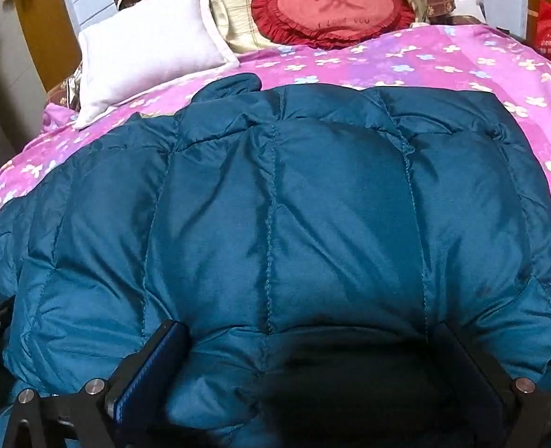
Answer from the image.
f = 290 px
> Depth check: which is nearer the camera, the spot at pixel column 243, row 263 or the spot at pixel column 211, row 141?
spot at pixel column 243, row 263
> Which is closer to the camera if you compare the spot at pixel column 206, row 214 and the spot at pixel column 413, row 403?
spot at pixel column 413, row 403
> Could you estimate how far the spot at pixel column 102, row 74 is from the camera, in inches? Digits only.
22.4
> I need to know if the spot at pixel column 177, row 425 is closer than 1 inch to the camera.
no
